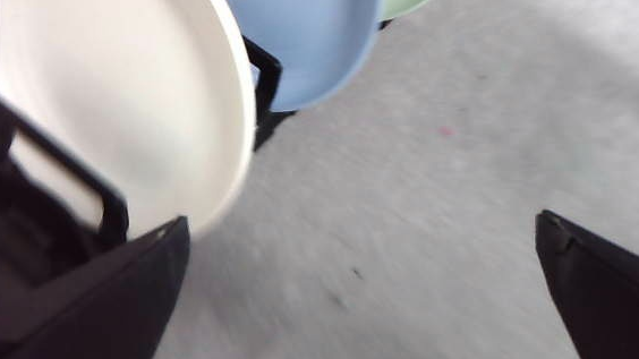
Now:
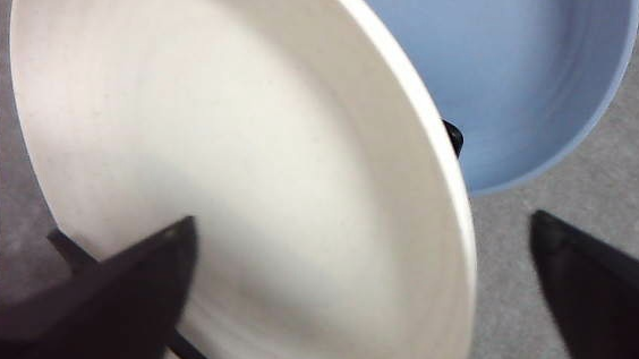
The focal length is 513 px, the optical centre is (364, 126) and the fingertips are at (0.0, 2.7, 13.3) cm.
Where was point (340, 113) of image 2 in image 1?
[193, 29]
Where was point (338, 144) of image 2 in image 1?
[191, 47]
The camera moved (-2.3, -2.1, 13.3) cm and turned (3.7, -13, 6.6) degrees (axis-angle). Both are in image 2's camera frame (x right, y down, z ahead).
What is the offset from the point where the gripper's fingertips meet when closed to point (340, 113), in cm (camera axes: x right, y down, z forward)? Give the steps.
Same point in image 1: (193, 29)
Lens distortion: small, but the parallax is too slight for a reliable depth
Estimated depth ≈ 14.8 cm
Right of the camera = (x − centre x) × depth / focal length = (340 − 364) × 14.8 / 513 = -0.7 cm
Down from the camera = (y − centre y) × depth / focal length = (113 − 126) × 14.8 / 513 = -0.4 cm
From the fingertips = (right, down, depth) − fingertips = (-0.7, -0.4, 14.8) − (0.0, 2.7, 13.3) = (-0.7, -3.1, 1.5) cm
Would the fingertips close on that exact spot? no
